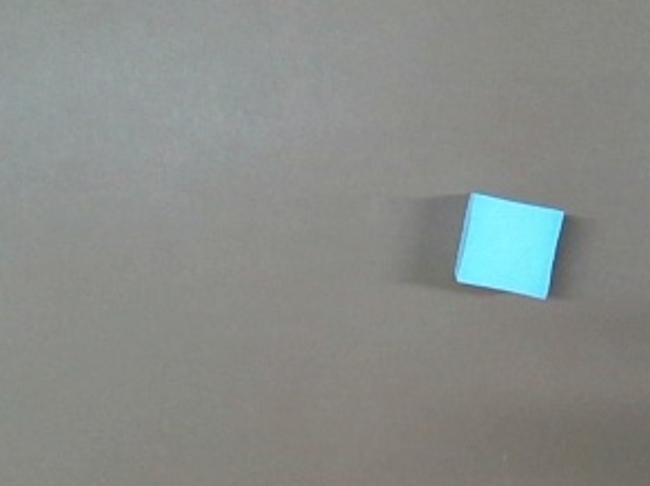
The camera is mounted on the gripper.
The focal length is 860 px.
How broad is the small matte sky-blue cube at (x=511, y=236)? -> 60 mm.
